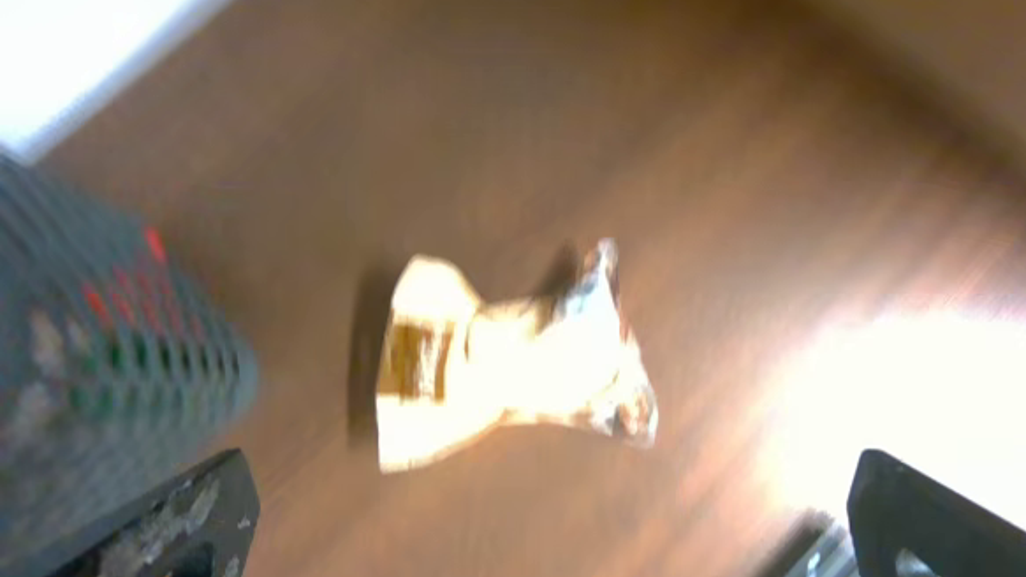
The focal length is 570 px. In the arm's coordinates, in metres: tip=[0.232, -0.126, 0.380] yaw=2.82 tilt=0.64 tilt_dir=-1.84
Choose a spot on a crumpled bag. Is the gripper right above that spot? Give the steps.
Crumpled bag: at (511, 365)
Spot straight below the gripper: (577, 413)
Offset right in the image ≈ -0.052 m
Offset up in the image ≈ 0.037 m
Image right, in the arm's axes = (cos(yaw), sin(yaw)) = (cos(2.82), sin(2.82)) = (-0.949, 0.316)
Image up, in the arm's axes = (-sin(yaw), cos(yaw)) = (-0.316, -0.949)
Move = offset right * image right + offset up * image up = -0.052 * (-0.949, 0.316) + 0.037 * (-0.316, -0.949) = (0.038, -0.052) m
Goal = tip + move = (0.232, -0.126) + (0.038, -0.052) = (0.270, -0.178) m
Length of the move = sqrt(0.038^2 + (-0.052)^2) = 0.064 m
Lined up (within 0.02 m)? 0.064 >= 0.02, so no
